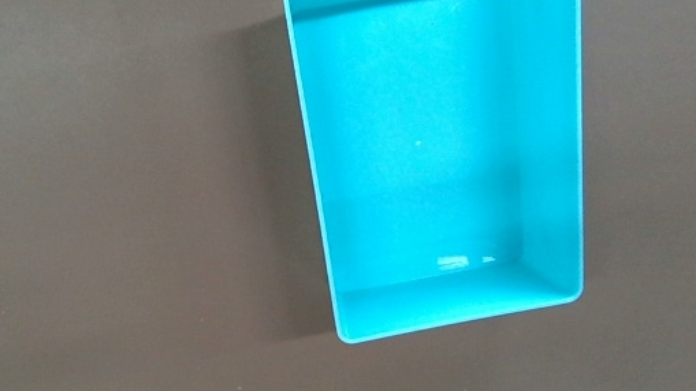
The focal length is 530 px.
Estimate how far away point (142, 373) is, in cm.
60.2
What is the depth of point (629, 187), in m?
0.58
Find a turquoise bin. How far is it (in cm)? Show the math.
Position in the image: (438, 63)
Opposite edges: (311, 162), (579, 119)
Size in pixels = √((579 - 311)² + (162 - 119)²) = 271 px
Actual size ≈ 25.4 cm
Distance from the camera = focal length × actual size / size in pixels = 530 × 25.4 / 271 = 49.7 cm
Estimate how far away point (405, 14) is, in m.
0.52
